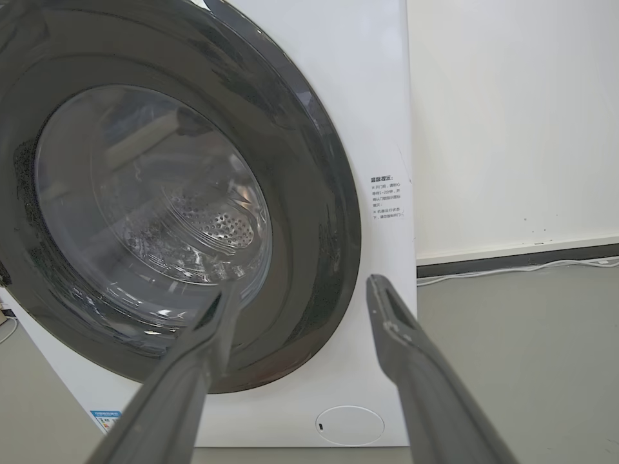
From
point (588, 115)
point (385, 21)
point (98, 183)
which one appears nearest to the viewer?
point (385, 21)

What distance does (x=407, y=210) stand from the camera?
30.3 cm

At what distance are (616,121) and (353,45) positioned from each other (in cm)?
69.7

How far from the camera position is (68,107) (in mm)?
285

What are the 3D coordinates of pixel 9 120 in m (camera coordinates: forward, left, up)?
(0.283, 0.289, 0.108)

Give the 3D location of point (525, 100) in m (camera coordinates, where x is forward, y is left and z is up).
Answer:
(0.619, -0.428, 0.259)

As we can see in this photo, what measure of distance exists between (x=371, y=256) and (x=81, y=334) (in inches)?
15.72

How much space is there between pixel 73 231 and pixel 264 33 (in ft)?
1.087

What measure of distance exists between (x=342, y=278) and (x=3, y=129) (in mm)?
369

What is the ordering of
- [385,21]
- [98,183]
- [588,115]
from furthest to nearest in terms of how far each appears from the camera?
1. [588,115]
2. [98,183]
3. [385,21]

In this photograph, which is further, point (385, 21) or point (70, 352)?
point (70, 352)

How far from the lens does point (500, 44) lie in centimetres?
57.5

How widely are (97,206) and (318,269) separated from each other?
28.7 centimetres

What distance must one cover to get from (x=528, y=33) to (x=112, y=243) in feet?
2.538

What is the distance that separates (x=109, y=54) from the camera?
24.9 centimetres

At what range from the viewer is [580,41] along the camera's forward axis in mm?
560

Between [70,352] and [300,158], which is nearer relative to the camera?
[300,158]

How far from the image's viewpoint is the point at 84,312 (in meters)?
0.408

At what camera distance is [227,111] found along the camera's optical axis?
10.33 inches

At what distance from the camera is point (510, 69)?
594 mm

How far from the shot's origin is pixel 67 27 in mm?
236

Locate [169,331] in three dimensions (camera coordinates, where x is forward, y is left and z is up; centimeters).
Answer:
(40.1, 18.0, -13.0)

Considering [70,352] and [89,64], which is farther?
[70,352]
